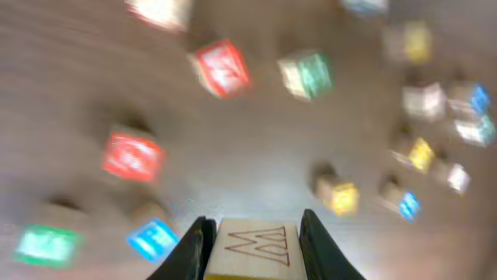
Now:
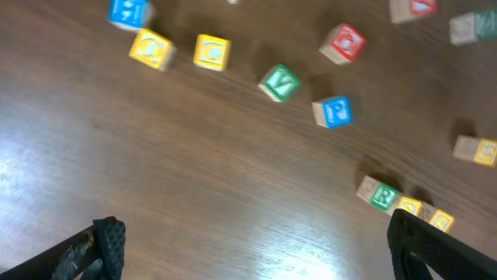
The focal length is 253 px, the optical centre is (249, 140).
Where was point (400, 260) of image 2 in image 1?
on the gripper
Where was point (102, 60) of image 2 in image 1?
out of view
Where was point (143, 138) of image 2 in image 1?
out of view
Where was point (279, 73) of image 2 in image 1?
[35, 237]
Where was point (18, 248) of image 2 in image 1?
out of view
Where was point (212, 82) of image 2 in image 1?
out of view
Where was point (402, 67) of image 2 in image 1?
[237, 137]
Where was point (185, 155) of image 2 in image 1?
out of view
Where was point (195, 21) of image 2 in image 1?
out of view
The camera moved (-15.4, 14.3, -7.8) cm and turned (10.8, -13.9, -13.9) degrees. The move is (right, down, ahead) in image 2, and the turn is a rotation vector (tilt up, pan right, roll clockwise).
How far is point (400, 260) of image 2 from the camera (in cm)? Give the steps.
Match in image 1: it moves with the camera, so can't triangulate
Estimated depth ~ 8.2 cm
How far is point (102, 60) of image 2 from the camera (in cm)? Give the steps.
Match in image 1: out of view, so can't triangulate
Estimated depth ~ 27.6 cm
